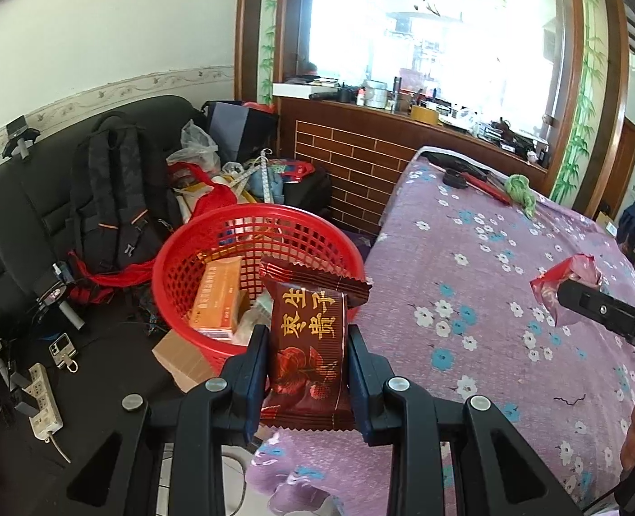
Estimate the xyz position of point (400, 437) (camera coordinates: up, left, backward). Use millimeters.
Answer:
(-48, -23, -62)

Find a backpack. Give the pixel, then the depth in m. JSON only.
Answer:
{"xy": [118, 187], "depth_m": 0.602}

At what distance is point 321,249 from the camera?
0.330 metres

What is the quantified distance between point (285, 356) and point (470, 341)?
236 millimetres

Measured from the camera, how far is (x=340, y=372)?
9.7 centimetres

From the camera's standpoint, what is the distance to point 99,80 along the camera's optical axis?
27.65 inches

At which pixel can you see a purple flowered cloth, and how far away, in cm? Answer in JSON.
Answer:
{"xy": [507, 313], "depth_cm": 28.5}

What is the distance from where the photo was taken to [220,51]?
1.190 metres

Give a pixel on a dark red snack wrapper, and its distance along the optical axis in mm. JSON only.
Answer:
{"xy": [307, 348], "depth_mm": 99}

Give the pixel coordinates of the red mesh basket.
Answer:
(195, 264)

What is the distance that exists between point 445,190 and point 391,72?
77.0 centimetres

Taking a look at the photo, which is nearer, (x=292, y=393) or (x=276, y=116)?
(x=292, y=393)

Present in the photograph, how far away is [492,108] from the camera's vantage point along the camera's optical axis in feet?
2.749

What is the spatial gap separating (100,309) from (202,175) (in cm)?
54.5

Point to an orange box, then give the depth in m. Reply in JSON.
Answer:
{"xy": [217, 295], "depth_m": 0.279}

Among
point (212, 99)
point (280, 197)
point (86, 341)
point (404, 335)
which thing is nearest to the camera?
point (404, 335)

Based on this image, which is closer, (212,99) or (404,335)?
(404,335)

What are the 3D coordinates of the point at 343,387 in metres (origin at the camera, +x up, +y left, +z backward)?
(-0.048, -0.010, -0.096)

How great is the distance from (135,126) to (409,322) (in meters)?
0.835

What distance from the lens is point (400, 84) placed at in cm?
95.0

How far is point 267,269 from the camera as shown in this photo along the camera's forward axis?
12.3 centimetres

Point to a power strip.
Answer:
(44, 398)

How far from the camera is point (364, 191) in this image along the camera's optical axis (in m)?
1.138
